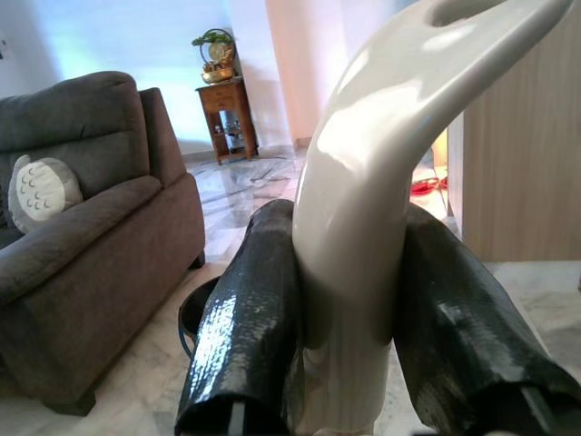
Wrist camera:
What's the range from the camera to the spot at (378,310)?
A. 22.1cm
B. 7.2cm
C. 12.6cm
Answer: B. 7.2cm
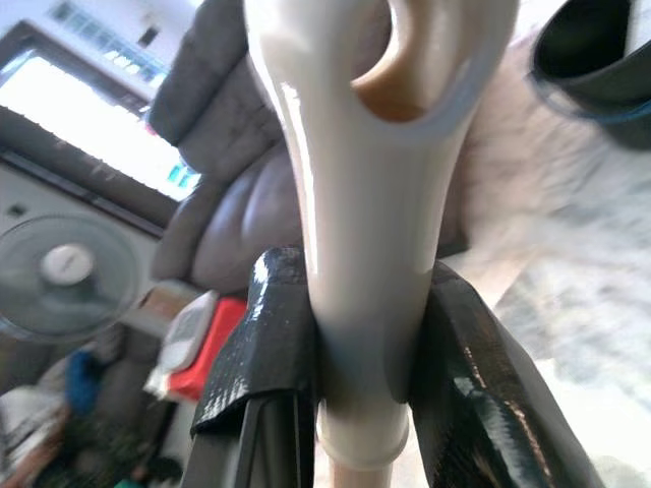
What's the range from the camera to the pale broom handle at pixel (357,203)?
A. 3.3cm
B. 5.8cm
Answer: B. 5.8cm
